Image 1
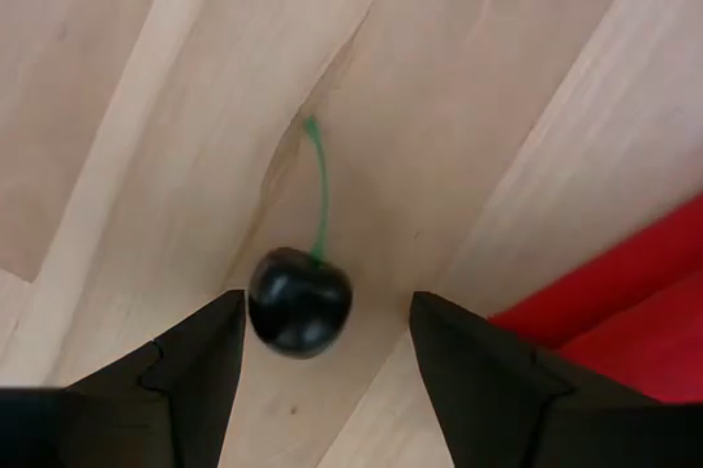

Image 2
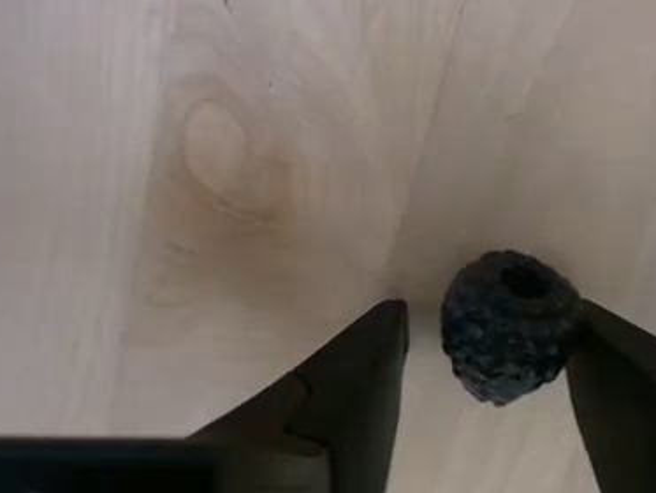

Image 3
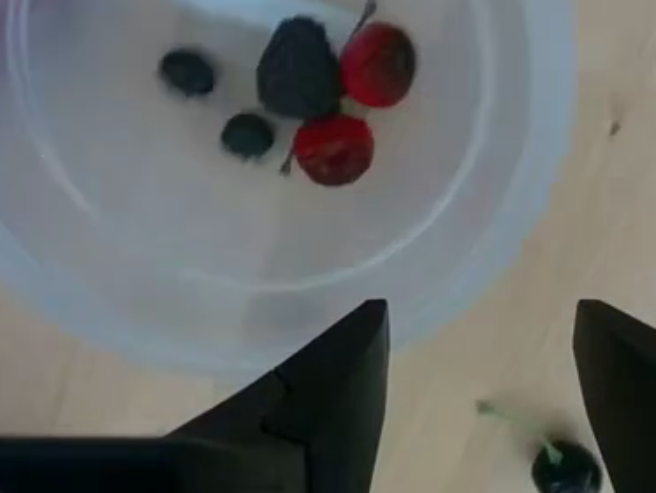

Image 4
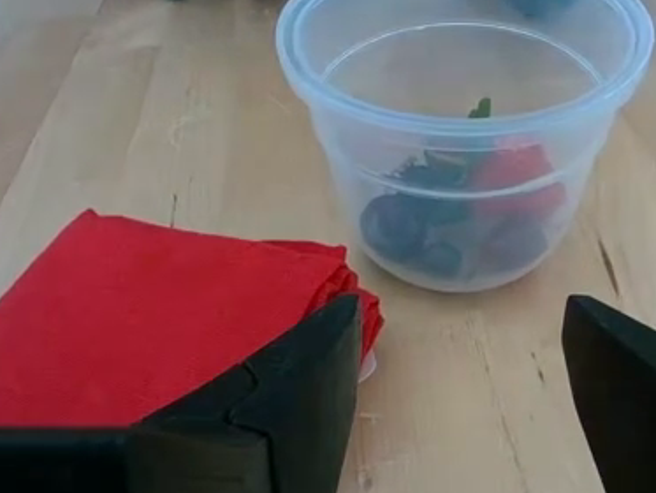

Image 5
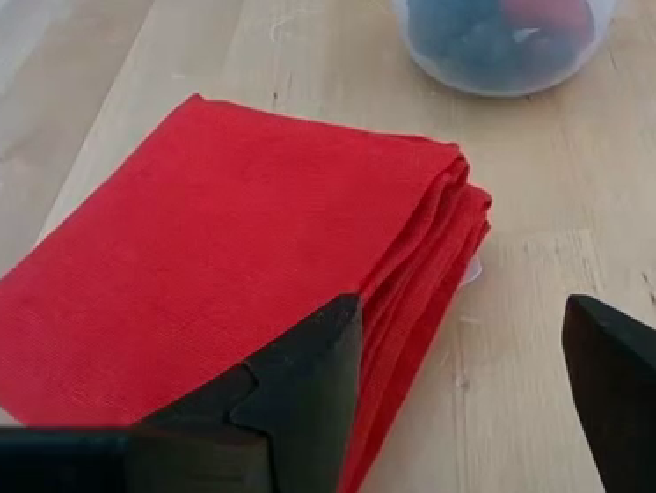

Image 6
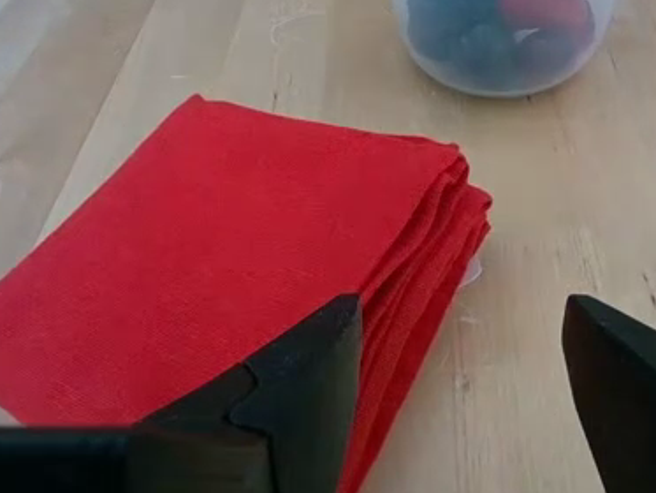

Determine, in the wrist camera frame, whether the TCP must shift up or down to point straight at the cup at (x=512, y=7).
up
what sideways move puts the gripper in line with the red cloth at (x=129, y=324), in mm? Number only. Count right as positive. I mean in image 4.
-90
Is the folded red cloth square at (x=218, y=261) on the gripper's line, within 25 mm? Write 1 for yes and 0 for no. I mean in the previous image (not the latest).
0
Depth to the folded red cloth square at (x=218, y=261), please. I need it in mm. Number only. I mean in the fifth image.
146
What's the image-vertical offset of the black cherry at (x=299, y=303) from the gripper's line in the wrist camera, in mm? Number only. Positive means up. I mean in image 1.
+8
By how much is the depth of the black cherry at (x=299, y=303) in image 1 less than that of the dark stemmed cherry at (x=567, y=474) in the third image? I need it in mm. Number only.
114
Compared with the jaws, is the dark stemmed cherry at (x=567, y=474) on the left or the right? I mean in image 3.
right
